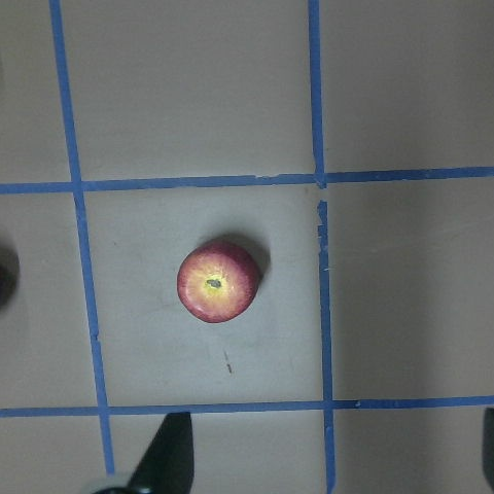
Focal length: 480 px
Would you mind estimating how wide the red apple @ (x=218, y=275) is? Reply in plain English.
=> The width across the red apple @ (x=218, y=275) works out to 74 mm.
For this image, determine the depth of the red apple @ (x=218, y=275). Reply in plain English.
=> In this image, the depth of the red apple @ (x=218, y=275) is roughly 418 mm.
